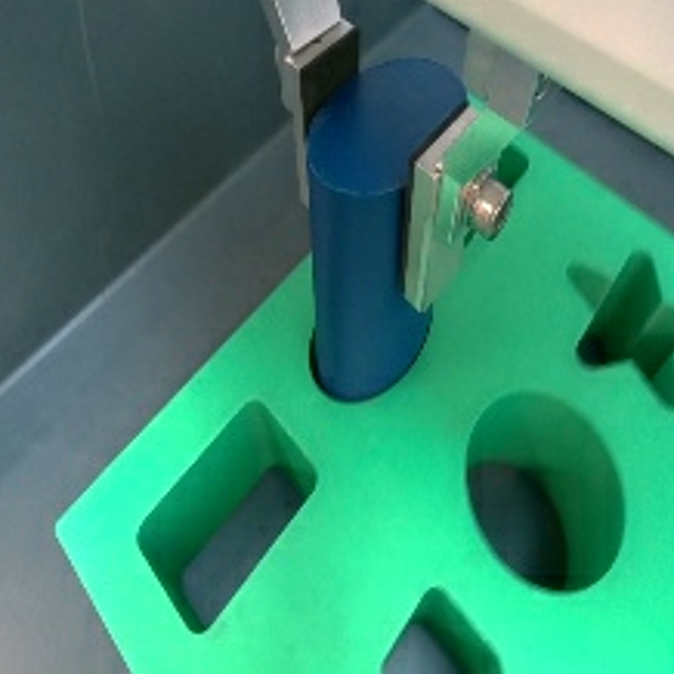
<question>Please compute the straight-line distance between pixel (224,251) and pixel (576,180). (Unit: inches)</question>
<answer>Roughly 7.1 inches in a straight line.</answer>
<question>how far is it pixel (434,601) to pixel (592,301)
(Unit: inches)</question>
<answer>That's roughly 4.6 inches.</answer>
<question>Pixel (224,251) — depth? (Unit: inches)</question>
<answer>It's about 10.4 inches away.</answer>
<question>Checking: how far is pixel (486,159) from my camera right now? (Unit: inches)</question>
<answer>4.3 inches or so.</answer>
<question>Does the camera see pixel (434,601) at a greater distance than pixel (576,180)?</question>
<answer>no</answer>
